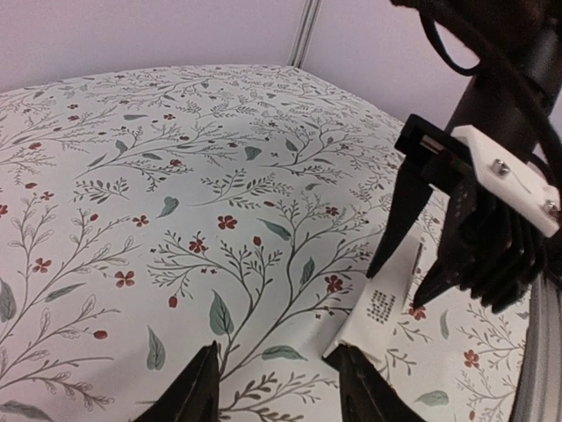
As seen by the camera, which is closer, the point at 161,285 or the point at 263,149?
the point at 161,285

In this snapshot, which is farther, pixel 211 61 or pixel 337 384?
pixel 211 61

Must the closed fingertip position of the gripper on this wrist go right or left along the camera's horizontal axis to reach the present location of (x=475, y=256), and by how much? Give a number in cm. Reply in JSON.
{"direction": "right", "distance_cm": 5.6}

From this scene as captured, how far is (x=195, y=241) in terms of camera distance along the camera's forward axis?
0.212 m

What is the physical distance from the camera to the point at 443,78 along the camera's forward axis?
0.576 meters

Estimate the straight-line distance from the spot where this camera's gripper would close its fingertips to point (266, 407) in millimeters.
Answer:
68

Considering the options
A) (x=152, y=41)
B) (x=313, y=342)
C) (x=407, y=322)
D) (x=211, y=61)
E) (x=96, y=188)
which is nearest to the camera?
(x=313, y=342)

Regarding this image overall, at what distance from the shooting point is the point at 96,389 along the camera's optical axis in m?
0.114

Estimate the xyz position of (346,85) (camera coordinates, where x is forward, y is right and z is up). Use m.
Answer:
(0.753, 0.183, 0.329)

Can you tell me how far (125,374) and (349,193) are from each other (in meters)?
0.267

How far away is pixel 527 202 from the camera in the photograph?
7.2cm

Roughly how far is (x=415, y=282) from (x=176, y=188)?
0.736 ft

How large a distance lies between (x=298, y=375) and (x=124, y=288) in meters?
0.118

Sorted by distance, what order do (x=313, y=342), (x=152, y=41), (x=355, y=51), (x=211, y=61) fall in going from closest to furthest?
(x=313, y=342) < (x=152, y=41) < (x=211, y=61) < (x=355, y=51)

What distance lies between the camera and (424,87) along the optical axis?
2.013ft

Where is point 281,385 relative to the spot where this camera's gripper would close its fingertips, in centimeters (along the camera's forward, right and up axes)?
(5.2, 0.1, -4.7)

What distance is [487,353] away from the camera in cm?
18.8

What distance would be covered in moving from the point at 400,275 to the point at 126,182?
236mm

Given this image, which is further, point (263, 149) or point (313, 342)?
point (263, 149)

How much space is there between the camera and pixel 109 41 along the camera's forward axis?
0.420m

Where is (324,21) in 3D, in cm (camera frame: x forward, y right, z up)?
(72.4, 12.7, 52.0)

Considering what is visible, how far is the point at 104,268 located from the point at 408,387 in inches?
8.38

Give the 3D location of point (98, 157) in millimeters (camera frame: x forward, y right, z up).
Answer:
(256, -177, 49)

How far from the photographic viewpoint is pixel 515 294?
2.70 inches

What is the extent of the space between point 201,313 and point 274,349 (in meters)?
0.049

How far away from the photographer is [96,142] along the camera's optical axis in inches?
10.78

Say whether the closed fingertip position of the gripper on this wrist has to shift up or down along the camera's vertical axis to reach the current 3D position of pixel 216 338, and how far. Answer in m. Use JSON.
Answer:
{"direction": "down", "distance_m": 0.024}
